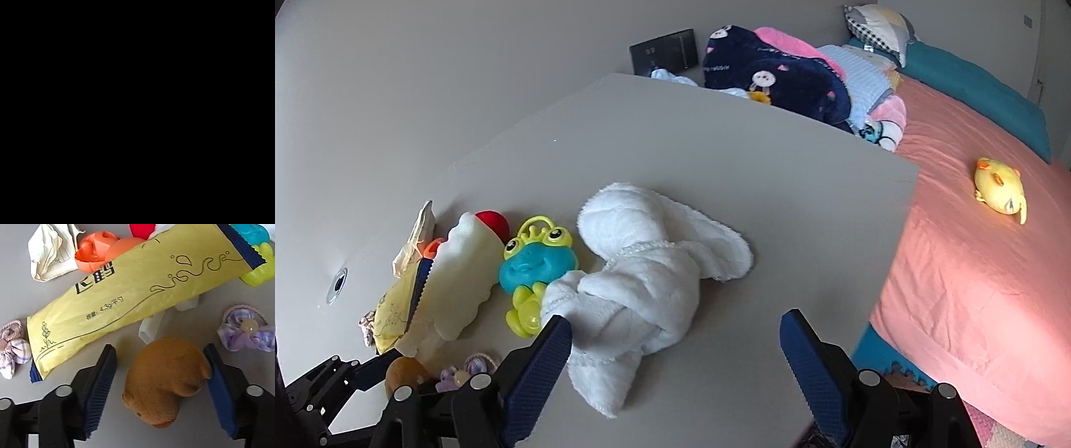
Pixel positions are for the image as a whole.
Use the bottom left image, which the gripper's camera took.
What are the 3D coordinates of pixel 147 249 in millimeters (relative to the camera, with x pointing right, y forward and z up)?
(4, 98, 42)

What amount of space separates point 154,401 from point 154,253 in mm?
70

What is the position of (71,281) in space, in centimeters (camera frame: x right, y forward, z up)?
(-5.4, 16.4, 4.3)

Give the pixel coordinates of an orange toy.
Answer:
(98, 252)

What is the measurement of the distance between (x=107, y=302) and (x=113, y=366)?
0.039 metres

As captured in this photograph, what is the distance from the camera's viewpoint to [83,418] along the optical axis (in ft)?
0.240

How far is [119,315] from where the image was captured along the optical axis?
98 mm

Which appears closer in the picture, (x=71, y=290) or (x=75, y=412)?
(x=75, y=412)

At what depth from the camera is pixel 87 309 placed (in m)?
0.103

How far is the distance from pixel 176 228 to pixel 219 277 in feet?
0.115

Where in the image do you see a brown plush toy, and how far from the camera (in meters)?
(166, 379), 0.094 meters

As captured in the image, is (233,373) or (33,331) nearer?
(233,373)

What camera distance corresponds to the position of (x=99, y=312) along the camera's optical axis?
3.96 inches

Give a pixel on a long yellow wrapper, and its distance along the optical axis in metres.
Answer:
(139,286), 0.095 metres

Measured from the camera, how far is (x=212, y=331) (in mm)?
132

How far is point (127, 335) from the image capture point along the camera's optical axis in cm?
13.7

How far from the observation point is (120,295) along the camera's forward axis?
9.8 centimetres

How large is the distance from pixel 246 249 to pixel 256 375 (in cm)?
7.6

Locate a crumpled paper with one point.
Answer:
(53, 248)

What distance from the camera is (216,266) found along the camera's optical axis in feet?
0.281

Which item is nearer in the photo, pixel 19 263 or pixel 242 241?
pixel 242 241
